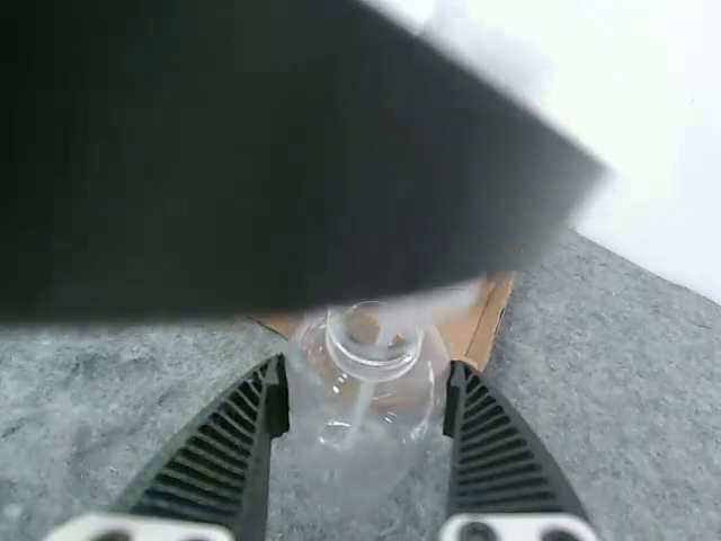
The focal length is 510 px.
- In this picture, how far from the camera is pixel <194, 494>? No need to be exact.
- 8 centimeters, roughly.
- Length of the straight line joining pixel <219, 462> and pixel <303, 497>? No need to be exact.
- My estimate is 16 centimeters.
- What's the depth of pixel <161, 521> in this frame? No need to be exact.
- 8 centimeters, roughly.
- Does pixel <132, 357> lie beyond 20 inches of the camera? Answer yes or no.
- no
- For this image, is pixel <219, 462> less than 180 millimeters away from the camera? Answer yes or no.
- yes
